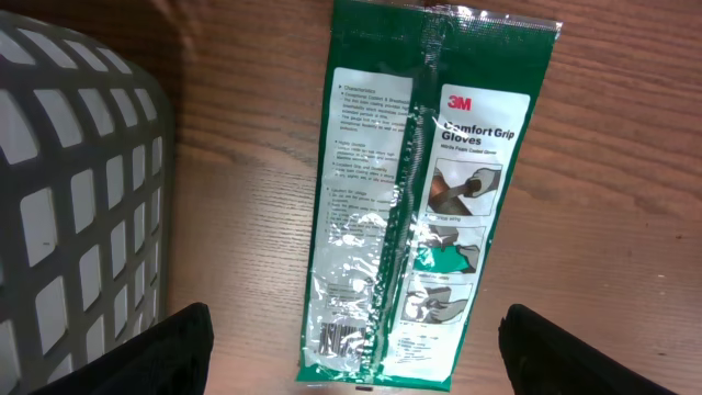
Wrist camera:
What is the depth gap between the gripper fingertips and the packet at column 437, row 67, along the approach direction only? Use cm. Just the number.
16.8
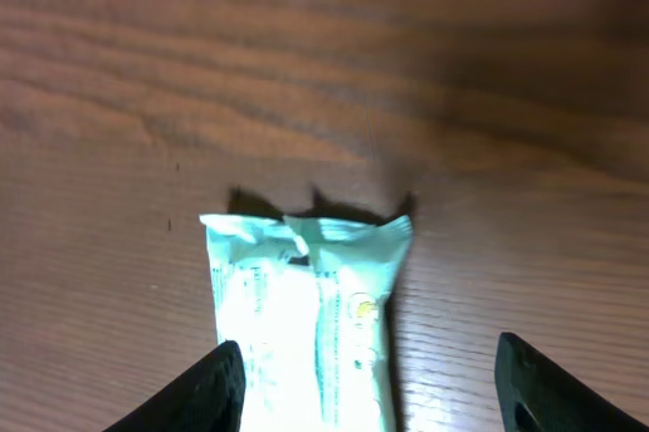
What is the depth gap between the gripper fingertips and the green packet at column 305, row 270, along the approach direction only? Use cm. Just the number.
6.0
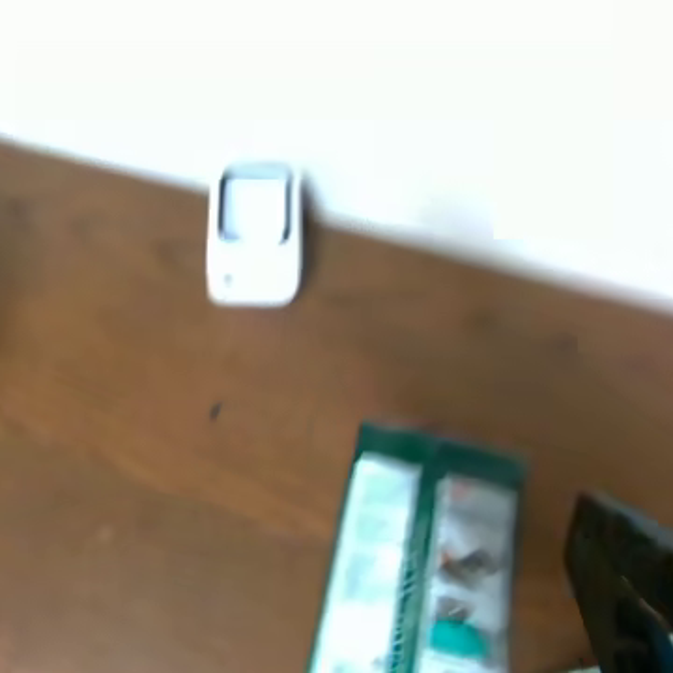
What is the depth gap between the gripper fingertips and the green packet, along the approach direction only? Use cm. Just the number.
25.7
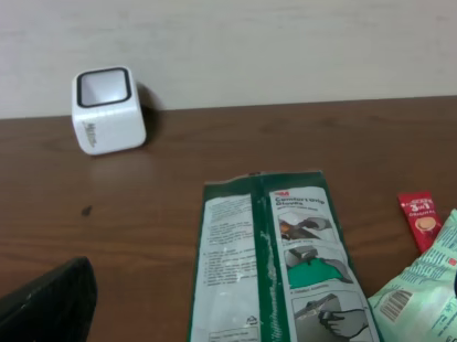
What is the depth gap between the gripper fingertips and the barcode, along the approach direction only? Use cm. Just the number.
12.1
